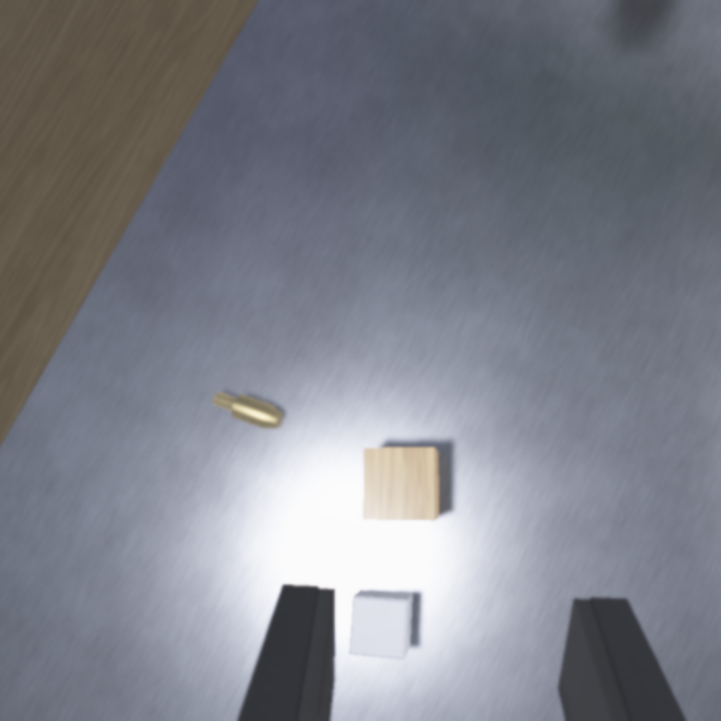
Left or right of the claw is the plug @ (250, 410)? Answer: I'm going with left.
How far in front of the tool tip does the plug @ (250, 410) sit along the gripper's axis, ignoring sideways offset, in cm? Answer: About 26.2 cm along the axis.
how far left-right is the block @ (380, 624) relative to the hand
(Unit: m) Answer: Estimate: 0.017 m left.
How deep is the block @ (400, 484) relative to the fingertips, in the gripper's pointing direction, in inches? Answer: Approximately 8.5 in.
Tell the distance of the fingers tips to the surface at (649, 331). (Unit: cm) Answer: Around 31.3 cm, I'd say.
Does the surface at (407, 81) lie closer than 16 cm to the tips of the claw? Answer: no
